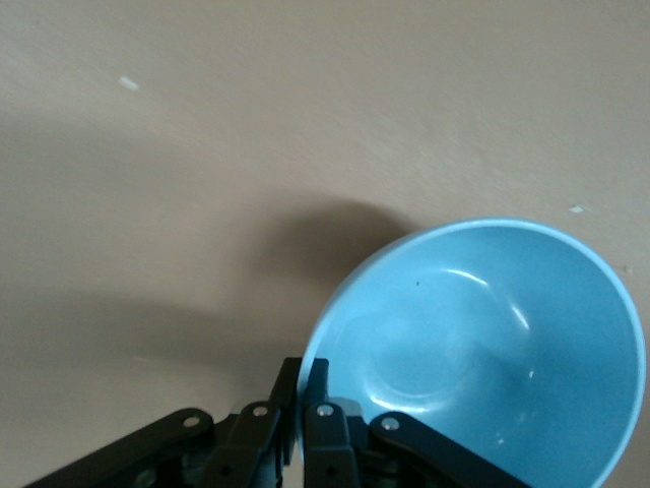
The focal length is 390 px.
Q1. Is point (535, 419) nearer than 40 centimetres to the camera or not? Reply YES or NO.
A1. YES

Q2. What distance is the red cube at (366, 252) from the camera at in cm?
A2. I can't see the red cube here.

Q3. At what distance from the camera does the blue bowl at (488, 347) appear in cm?
A3. approximately 19.0 centimetres

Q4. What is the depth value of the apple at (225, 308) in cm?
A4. The camera can't see the apple from here.

